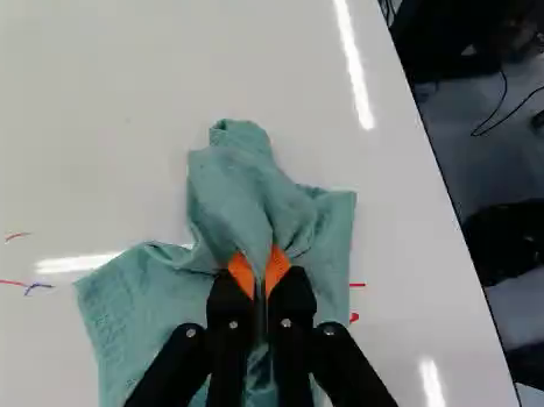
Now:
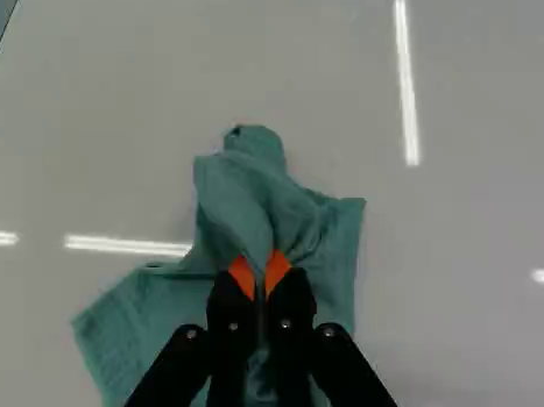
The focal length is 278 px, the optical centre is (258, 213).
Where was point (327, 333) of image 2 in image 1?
on the gripper
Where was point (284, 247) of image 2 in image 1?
moved
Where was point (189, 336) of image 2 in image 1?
on the gripper
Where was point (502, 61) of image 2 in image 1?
out of view
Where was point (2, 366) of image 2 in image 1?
out of view
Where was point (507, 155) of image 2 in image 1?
[293, 81]
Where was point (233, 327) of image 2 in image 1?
on the gripper
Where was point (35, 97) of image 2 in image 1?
out of view
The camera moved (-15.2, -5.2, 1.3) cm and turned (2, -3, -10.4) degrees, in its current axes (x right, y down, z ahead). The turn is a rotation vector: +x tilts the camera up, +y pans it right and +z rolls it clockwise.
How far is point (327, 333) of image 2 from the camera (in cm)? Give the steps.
Match in image 1: it moves with the camera, so can't triangulate
Estimated depth: about 12.2 cm
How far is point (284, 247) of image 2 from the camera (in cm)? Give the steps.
Match in image 1: it moved, so can't triangulate
Estimated depth: about 18.8 cm
